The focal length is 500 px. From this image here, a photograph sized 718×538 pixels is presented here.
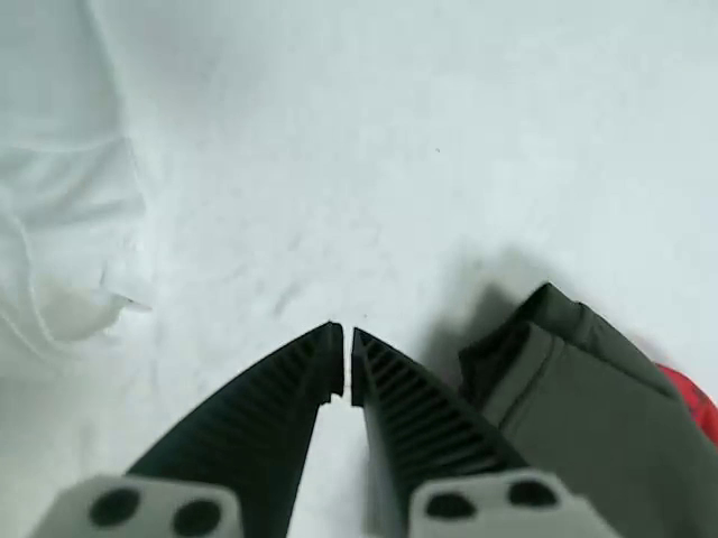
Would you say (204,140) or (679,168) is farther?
(679,168)

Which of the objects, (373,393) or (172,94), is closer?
(373,393)

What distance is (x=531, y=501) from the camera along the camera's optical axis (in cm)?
7.5

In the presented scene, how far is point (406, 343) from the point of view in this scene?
25.2 cm

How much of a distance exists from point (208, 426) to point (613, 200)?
0.243 meters

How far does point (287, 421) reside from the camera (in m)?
0.097

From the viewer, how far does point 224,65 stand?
0.743 feet

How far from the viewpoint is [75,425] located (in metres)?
0.227

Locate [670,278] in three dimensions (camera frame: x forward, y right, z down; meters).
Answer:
(0.277, 0.163, 0.005)

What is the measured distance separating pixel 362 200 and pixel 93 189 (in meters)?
0.119

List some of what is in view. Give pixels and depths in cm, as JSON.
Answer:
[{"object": "white shirt", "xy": [67, 214], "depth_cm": 22.0}, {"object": "dark shirt", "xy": [583, 392], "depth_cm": 21.9}]

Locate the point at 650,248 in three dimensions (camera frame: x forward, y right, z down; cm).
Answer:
(27.4, 15.0, -1.1)

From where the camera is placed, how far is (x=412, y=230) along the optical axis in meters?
0.248

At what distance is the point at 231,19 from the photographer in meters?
0.226

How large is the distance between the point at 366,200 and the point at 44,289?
14.8 cm

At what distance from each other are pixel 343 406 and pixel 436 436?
0.161 m

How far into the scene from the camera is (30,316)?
0.723ft
